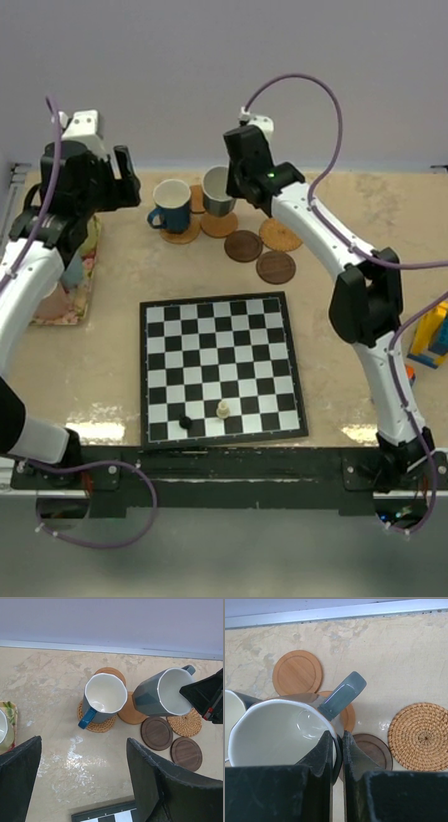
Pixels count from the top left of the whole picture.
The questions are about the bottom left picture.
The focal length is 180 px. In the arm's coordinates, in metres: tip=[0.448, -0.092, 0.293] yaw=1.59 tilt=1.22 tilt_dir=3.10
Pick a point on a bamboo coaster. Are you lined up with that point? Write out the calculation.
Bamboo coaster: pixel (128, 712)
Going straight down, the gripper lands at: (67, 768)
Error right in the image ~ 0.151 m
Error up in the image ~ 0.138 m
Image right, in the arm's axes = (cos(yaw), sin(yaw)) = (cos(1.59), sin(1.59)) = (-0.019, 1.000)
Image up, in the arm's axes = (-sin(yaw), cos(yaw)) = (-1.000, -0.019)
Move = error right * image right + error up * image up = 0.151 * (-0.019, 1.000) + 0.138 * (-1.000, -0.019) = (-0.141, 0.148) m
New position = tip + move = (0.448, -0.092) + (-0.141, 0.148) = (0.307, 0.056) m
Distance to move = sqrt((-0.141)**2 + 0.148**2) = 0.204 m
Lined up (within 0.02 m)? 0.204 >= 0.02, so no
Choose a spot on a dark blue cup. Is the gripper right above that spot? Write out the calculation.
Dark blue cup: pixel (103, 697)
Going straight down, the gripper lands at: (67, 768)
Error right in the image ~ 0.071 m
Error up in the image ~ 0.152 m
Image right, in the arm's axes = (cos(yaw), sin(yaw)) = (cos(1.59), sin(1.59)) = (-0.019, 1.000)
Image up, in the arm's axes = (-sin(yaw), cos(yaw)) = (-1.000, -0.019)
Move = error right * image right + error up * image up = 0.071 * (-0.019, 1.000) + 0.152 * (-1.000, -0.019) = (-0.153, 0.068) m
New position = tip + move = (0.448, -0.092) + (-0.153, 0.068) = (0.295, -0.024) m
Distance to move = sqrt((-0.153)**2 + 0.068**2) = 0.167 m
Lined up (within 0.02 m)? 0.167 >= 0.02, so no
